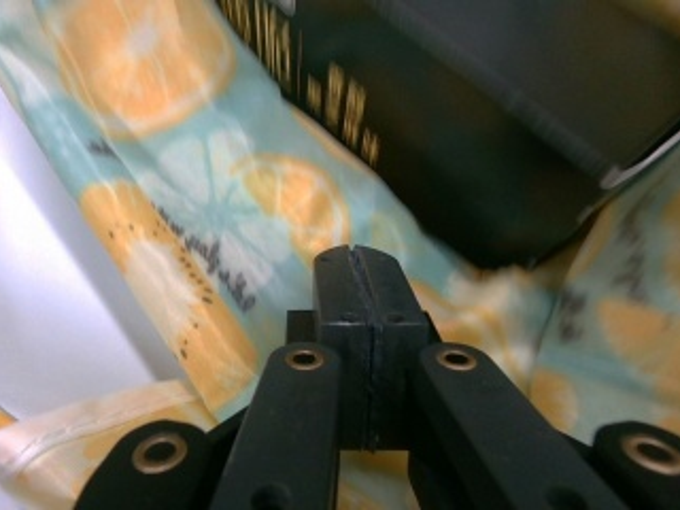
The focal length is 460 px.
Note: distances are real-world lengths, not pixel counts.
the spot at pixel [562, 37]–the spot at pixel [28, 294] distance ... 13.5 cm
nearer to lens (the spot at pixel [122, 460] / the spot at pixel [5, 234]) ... the spot at pixel [122, 460]
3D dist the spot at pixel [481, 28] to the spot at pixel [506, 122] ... 2.1 cm
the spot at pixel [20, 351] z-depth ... 10.2 cm
